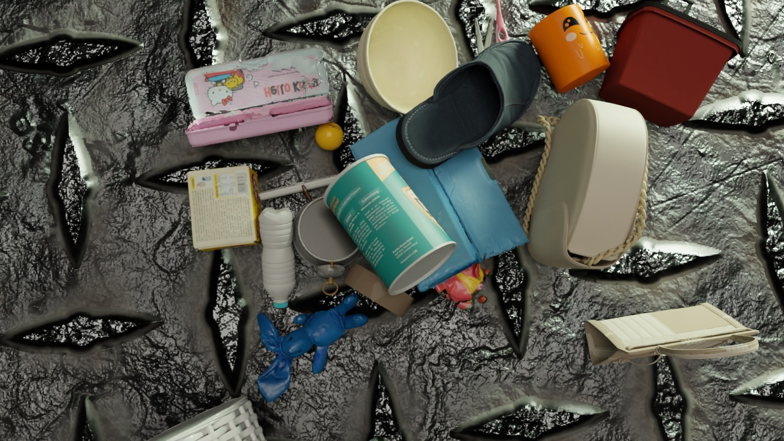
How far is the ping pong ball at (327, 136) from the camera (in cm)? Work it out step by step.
Edge pixels: (314, 136), (343, 136)
Physical span parallel to the image plane: about 4.1 cm
Apparent span = 343 - 314 = 29 px
Focal length: about 560 px
Depth = focal length * physical span / apparent span = 560 * 4.1 / 29 = 79.2 cm
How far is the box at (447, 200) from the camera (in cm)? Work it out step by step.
Edge pixels: (398, 117), (470, 265)
Physical span parallel to the image plane: about 22.3 cm
Apparent span = sqrt((470 - 398)^2 + (265 - 117)^2) = 165 px
Depth = focal length * physical span / apparent span = 560 * 22.3 / 165 = 75.7 cm
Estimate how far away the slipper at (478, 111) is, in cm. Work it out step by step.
Edge pixels: (401, 149), (538, 59)
Physical span parallel to the image plane: about 22.0 cm
Apparent span = sqrt((538 - 401)^2 + (149 - 59)^2) = 164 px
Depth = focal length * physical span / apparent span = 560 * 22.0 / 164 = 75.1 cm
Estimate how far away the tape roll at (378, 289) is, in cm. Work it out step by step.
Edge pixels: (347, 271), (408, 309)
Physical span parallel to the image plane: about 9.5 cm
Apparent span = sqrt((408 - 347)^2 + (309 - 271)^2) = 72 px
Depth = focal length * physical span / apparent span = 560 * 9.5 / 72 = 73.9 cm
